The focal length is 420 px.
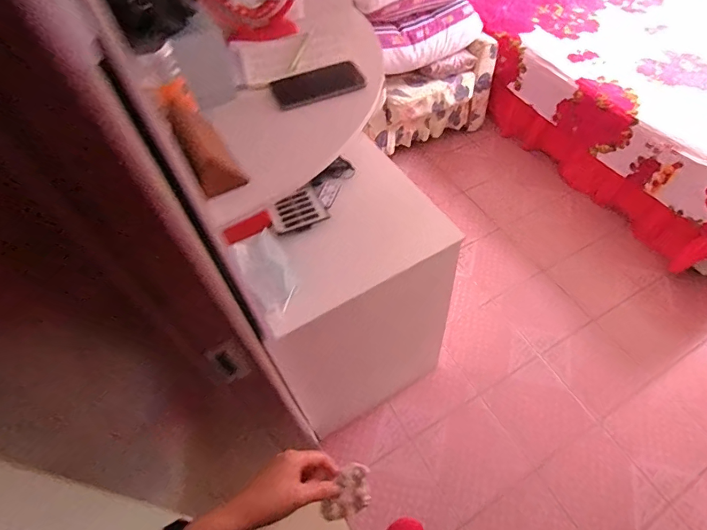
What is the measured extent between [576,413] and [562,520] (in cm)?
38.5

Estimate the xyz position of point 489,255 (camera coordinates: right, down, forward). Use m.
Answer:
(0.659, -0.046, 1.956)

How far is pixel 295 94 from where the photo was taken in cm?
76.7

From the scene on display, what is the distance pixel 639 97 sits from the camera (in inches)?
73.84

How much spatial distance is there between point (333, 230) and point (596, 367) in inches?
50.18

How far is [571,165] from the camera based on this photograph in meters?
2.207

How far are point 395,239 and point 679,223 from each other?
152.4 centimetres

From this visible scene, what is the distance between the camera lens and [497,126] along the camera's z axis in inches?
98.61

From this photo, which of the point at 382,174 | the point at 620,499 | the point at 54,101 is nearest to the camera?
the point at 54,101

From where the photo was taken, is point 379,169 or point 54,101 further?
point 379,169

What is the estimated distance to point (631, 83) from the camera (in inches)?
76.82

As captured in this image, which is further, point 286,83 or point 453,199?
point 453,199

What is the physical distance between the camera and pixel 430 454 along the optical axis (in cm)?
145.7

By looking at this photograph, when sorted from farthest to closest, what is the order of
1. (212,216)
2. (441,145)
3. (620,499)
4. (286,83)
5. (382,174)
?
(441,145), (620,499), (382,174), (286,83), (212,216)

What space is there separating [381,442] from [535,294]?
36.46 inches

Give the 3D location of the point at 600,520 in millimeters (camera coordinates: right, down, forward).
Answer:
(816, 844, 1301)

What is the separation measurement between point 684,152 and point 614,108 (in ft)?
1.328

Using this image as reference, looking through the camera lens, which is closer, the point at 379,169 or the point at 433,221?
the point at 433,221

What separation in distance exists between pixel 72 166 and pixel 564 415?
1637 millimetres

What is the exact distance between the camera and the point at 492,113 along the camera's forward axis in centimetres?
248.0

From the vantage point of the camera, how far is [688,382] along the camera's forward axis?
60.33 inches

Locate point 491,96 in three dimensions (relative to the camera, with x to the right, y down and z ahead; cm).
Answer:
(83.9, -101.9, 244.8)

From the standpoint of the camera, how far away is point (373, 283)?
0.931 m
